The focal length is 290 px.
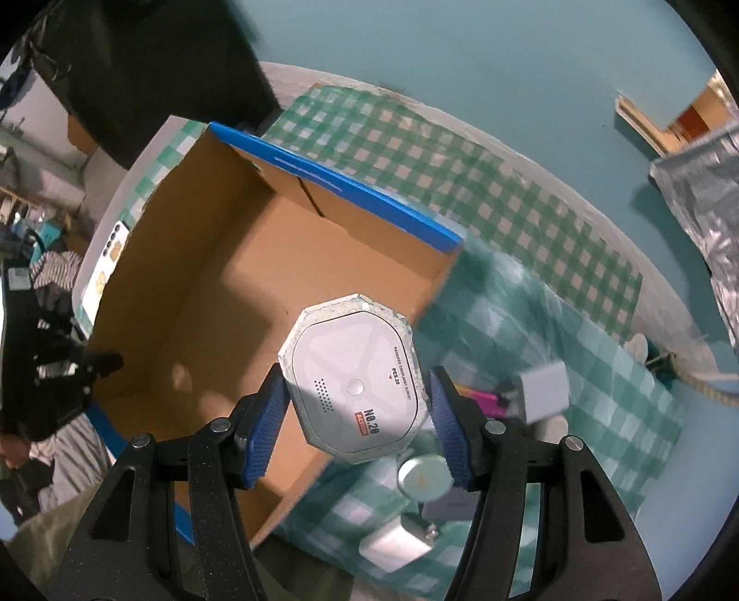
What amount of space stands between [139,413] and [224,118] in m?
0.946

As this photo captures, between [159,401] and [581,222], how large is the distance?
0.911 meters

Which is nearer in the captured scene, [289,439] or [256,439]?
[256,439]

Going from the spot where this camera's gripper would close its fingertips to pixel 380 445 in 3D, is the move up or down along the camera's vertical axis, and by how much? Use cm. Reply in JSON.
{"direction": "down", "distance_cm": 2.1}

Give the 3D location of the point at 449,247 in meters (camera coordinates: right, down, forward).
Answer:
(0.053, -0.030, 0.157)

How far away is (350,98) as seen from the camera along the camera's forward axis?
66.0 centimetres

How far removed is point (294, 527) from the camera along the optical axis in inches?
9.16

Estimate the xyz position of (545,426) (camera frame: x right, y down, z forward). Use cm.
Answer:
(17.1, 11.7, 20.1)

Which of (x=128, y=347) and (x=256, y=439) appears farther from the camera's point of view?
(x=128, y=347)

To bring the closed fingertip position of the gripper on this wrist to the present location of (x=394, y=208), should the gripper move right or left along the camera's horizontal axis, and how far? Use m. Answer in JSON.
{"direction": "right", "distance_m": 0.019}

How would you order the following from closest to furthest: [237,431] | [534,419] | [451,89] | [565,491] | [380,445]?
[565,491], [237,431], [380,445], [534,419], [451,89]

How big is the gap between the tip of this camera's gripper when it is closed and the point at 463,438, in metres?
0.065

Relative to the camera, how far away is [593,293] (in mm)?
532

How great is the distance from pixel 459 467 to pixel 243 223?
0.295 meters

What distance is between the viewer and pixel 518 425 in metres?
0.207

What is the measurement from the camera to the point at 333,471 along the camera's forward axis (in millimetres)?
239

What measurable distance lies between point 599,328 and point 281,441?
354 mm

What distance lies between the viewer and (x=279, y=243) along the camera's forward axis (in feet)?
0.903

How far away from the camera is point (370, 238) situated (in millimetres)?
236

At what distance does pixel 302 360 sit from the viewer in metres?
0.107

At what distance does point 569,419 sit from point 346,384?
0.269 meters

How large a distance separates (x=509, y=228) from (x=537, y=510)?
567mm

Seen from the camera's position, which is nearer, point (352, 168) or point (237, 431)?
point (237, 431)

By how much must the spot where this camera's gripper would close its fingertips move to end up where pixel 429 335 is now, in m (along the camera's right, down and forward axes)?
(0.063, -0.004, 0.119)

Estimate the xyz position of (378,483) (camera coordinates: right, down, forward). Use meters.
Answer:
(0.020, 0.178, 0.233)

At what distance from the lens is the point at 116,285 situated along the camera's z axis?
0.586 feet

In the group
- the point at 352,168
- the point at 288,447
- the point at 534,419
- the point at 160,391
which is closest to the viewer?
the point at 534,419
